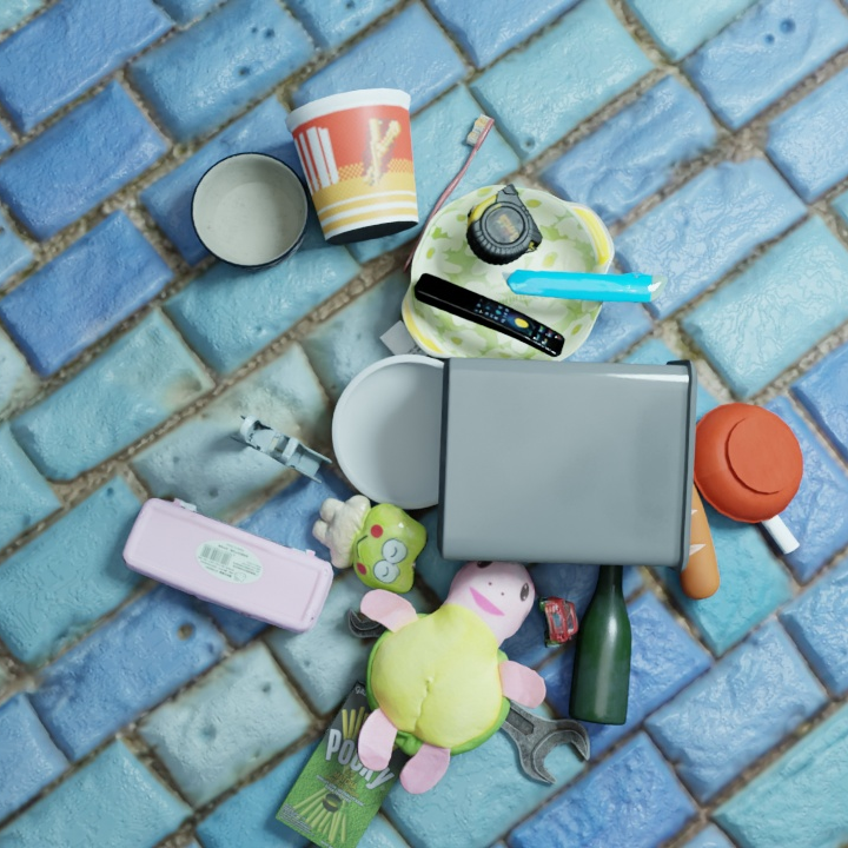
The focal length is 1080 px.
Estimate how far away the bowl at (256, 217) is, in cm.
107.7
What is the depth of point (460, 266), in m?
1.04
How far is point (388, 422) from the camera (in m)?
1.04
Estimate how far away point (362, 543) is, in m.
1.02
